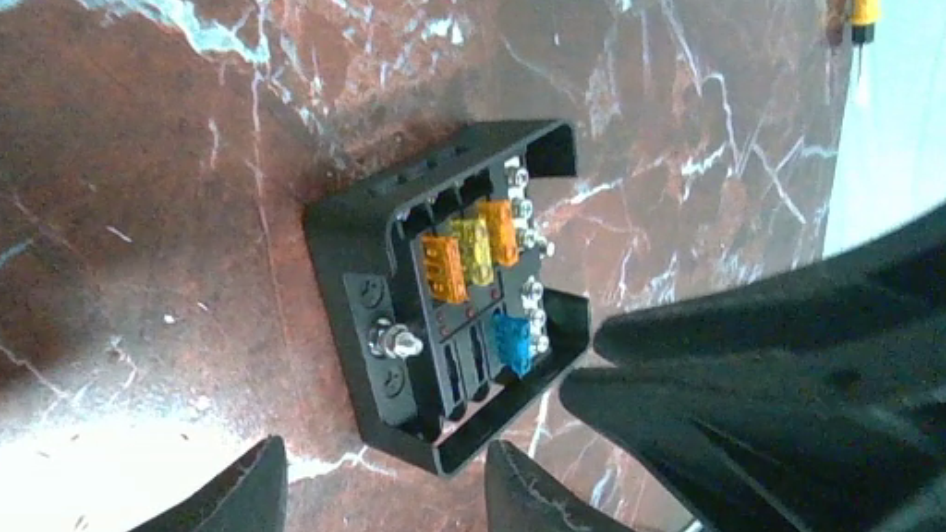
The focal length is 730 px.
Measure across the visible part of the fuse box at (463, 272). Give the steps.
Physical size ≈ 8.7 cm
Endpoints: (430, 152), (506, 424)
Size in pixels = √((506 − 430)² + (424 − 152)²) = 282 px
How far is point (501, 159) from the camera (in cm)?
20.5
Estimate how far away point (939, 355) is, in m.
0.127
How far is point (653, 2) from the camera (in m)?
0.303
